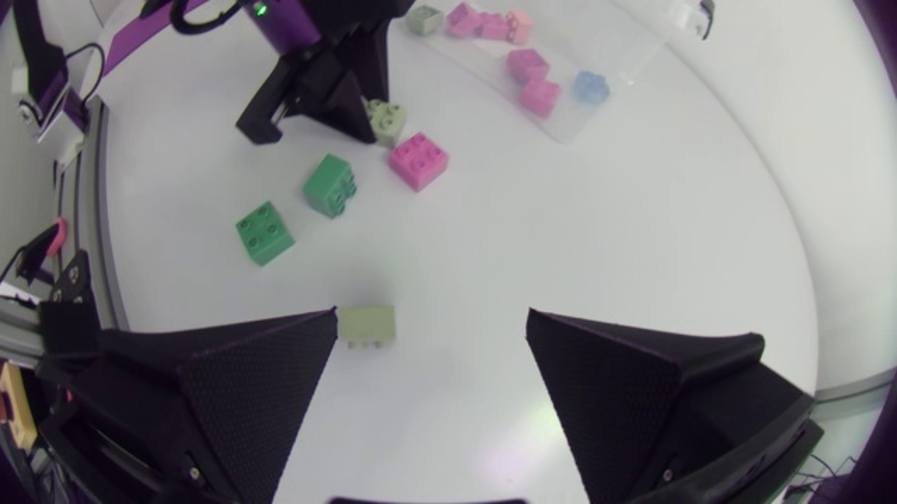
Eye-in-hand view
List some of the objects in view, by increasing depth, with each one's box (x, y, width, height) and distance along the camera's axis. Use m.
- clear plastic container: [401, 0, 301, 141], 0.153 m
- green toy block: [336, 305, 61, 44], 0.169 m
- green toy block: [237, 202, 57, 64], 0.193 m
- green toy block: [303, 154, 53, 64], 0.196 m
- pink toy block: [506, 10, 27, 35], 0.201 m
- blue toy block: [573, 71, 37, 34], 0.203 m
- pink toy block: [390, 133, 58, 59], 0.222 m
- pink toy block: [479, 13, 31, 28], 0.230 m
- green toy block: [367, 99, 39, 49], 0.234 m
- pink toy block: [520, 78, 41, 40], 0.258 m
- green toy block: [405, 6, 39, 30], 0.283 m

